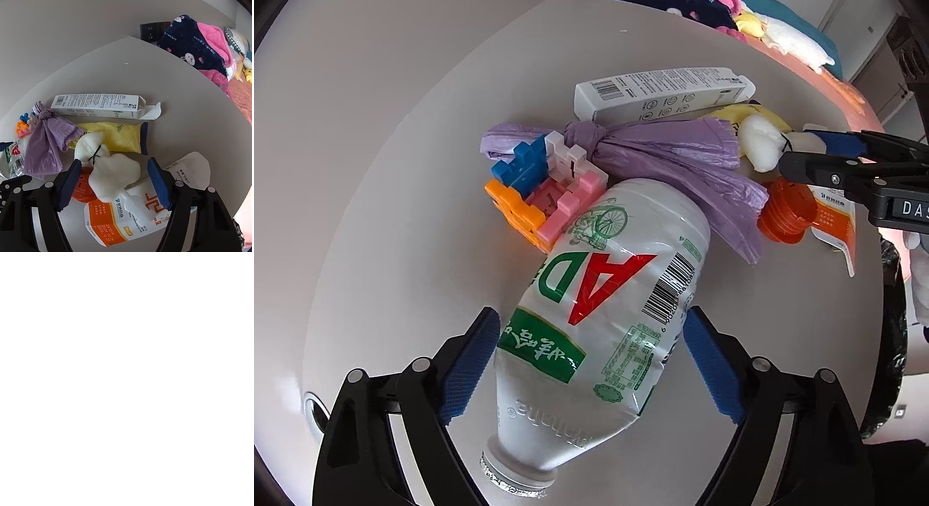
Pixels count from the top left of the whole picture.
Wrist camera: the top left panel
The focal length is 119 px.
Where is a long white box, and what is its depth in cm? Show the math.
Position in the image: (99, 105)
Endpoints: (105, 117), (106, 93)
Size in pixels = √((106 - 105)² + (117 - 93)²) = 24 px
Physical size ≈ 3.3 cm
Distance from the camera = focal length × physical size / size in pixels = 119 × 3.3 / 24 = 16.4 cm
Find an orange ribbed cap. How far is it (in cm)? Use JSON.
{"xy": [81, 188], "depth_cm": 10.9}
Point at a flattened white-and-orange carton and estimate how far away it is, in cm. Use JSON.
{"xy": [130, 219], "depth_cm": 8.5}
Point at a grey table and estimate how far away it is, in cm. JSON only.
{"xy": [182, 100], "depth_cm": 16.7}
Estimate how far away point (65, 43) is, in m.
0.222
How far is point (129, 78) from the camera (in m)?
0.204
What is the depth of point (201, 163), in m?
0.105
